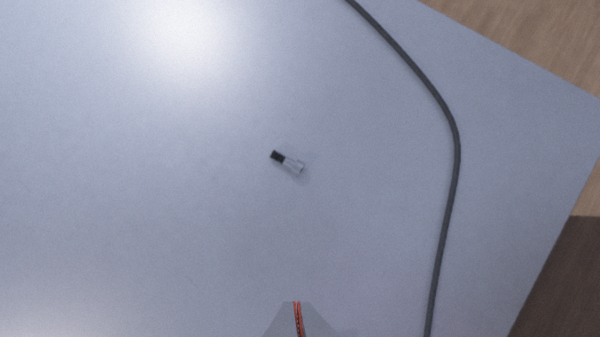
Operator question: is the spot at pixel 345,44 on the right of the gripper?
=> Yes.
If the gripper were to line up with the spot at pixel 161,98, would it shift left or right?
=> left
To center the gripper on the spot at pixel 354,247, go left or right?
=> I'd say right.
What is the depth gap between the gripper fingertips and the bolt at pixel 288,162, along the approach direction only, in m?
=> 0.216 metres in the pointing direction.
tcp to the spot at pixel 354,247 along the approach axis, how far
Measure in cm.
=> 20.0 centimetres forward.
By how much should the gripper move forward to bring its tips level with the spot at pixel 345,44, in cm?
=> About 26.5 centimetres along the axis.
